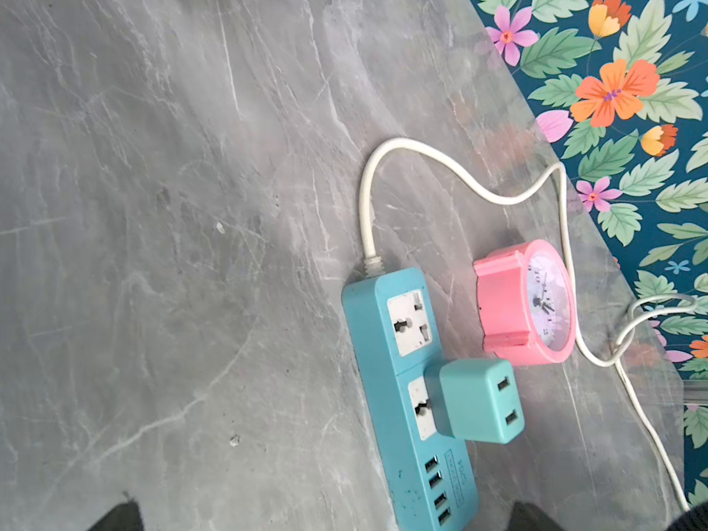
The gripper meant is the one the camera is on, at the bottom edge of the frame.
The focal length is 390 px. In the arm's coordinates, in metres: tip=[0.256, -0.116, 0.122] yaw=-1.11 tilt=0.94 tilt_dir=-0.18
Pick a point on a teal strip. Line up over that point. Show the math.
Teal strip: at (403, 409)
Where the gripper would land: (180, 466)
Error right in the image ≈ 0.120 m
Error up in the image ≈ 0.021 m
Image right, in the arm's axes = (cos(yaw), sin(yaw)) = (cos(-1.11), sin(-1.11)) = (0.445, -0.896)
Image up, in the arm's axes = (-sin(yaw), cos(yaw)) = (0.896, 0.445)
Move = error right · image right + error up · image up = 0.120 · (0.445, -0.896) + 0.021 · (0.896, 0.445) = (0.072, -0.098) m
New position = tip + move = (0.256, -0.116) + (0.072, -0.098) = (0.328, -0.214) m
Length of the move = √(0.072² + (-0.098)²) = 0.122 m
Lined up before moving (within 0.02 m)? 0.122 ≥ 0.02, so no
